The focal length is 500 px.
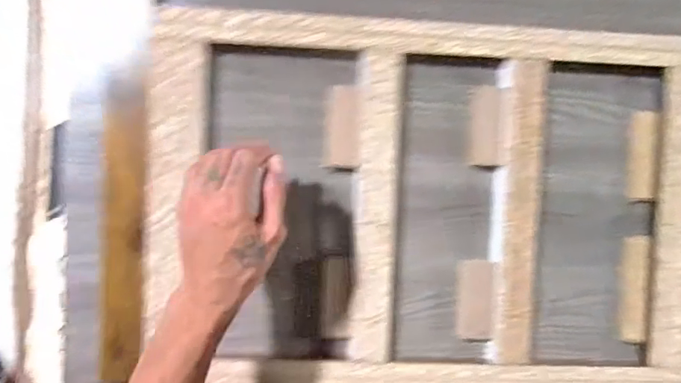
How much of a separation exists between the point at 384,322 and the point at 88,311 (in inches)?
11.93

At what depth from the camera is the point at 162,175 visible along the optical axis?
467 mm

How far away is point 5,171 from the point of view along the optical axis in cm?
48.4

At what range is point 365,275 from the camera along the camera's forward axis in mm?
501

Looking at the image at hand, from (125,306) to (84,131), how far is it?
0.177 meters

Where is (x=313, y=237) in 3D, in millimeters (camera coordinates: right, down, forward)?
(-27, 46, 502)

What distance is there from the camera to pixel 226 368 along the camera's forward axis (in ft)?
1.577

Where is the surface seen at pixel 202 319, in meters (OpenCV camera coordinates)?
(-0.103, 0.095, 0.364)

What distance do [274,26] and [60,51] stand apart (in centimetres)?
21.8

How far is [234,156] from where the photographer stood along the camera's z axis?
377 millimetres

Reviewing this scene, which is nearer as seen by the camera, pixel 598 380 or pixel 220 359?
pixel 220 359

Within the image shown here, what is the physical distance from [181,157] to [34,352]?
0.831 feet

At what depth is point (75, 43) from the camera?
19.24 inches

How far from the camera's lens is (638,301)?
0.532 metres

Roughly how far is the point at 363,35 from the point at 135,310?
0.350m

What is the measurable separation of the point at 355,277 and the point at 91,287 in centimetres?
27.2

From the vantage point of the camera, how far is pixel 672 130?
0.520 metres

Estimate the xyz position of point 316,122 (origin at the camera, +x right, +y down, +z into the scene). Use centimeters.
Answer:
(-2.4, -6.9, 50.0)

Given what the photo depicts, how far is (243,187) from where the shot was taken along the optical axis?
0.372m
